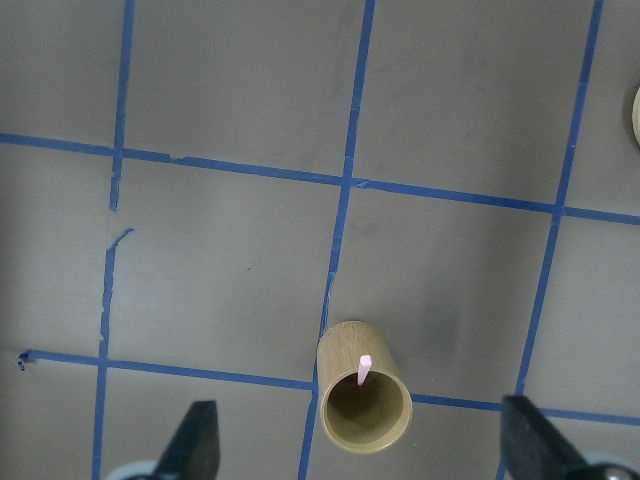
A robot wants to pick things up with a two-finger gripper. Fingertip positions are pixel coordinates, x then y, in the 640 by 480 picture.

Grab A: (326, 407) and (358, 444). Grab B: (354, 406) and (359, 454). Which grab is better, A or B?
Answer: B

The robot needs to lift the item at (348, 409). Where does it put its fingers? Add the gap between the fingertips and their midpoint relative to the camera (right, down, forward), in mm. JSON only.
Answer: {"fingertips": [[315, 405], [410, 385]], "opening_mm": 90, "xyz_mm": [38, 144, 431]}

